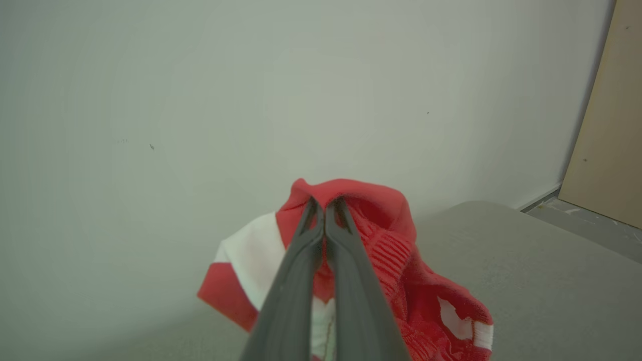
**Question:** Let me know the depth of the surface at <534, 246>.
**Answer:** 414 millimetres

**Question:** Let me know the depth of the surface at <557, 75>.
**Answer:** 763 millimetres

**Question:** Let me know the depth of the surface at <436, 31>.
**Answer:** 526 millimetres

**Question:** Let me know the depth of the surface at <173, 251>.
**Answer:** 451 millimetres

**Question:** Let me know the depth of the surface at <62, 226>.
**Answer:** 366 millimetres

